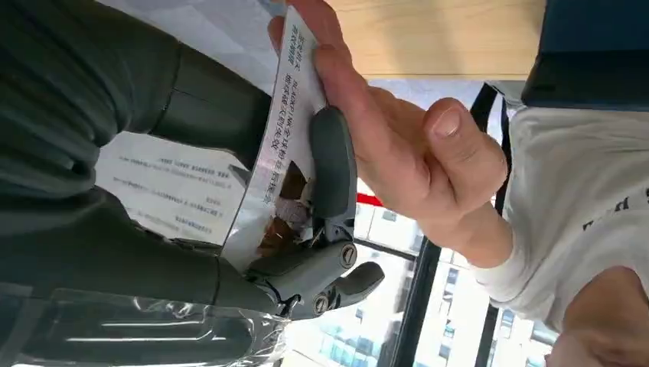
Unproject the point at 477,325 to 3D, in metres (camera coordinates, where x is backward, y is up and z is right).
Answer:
(-3.052, -1.296, 1.412)

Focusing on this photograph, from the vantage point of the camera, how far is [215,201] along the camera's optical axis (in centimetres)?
339.9

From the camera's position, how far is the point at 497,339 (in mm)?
2954

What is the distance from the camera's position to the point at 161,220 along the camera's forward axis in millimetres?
3636

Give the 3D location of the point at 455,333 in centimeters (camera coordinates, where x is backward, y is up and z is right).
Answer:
(-310.1, -139.5, 123.2)

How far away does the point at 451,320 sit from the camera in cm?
313.5

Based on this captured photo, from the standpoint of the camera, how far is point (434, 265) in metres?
3.255

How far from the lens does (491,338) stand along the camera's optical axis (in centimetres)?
294.6

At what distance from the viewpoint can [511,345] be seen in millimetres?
2913

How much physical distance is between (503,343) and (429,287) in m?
0.770

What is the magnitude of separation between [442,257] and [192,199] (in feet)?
8.704

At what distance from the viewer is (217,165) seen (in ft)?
11.380

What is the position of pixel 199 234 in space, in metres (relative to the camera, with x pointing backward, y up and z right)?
(-3.407, -0.499, -1.296)

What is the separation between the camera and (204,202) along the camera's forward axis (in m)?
3.455
